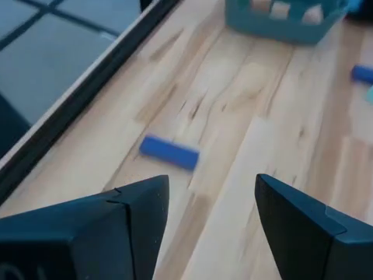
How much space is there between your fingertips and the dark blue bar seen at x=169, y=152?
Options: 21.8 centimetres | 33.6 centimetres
21.8 centimetres
